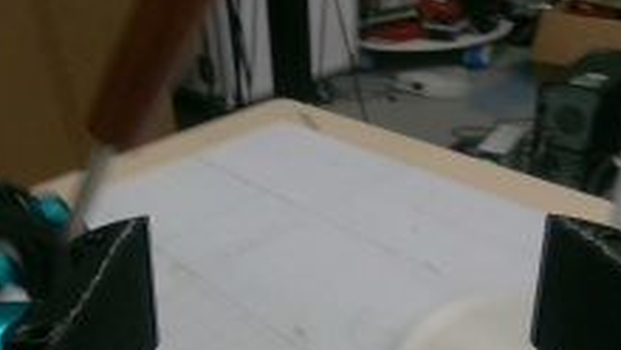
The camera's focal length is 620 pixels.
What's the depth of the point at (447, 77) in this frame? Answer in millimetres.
2985 millimetres
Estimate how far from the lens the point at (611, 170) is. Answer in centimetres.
174.3 centimetres
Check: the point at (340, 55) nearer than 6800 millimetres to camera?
Yes
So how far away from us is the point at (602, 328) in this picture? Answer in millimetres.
86 millimetres
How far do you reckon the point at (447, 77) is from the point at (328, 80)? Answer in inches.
22.6 inches
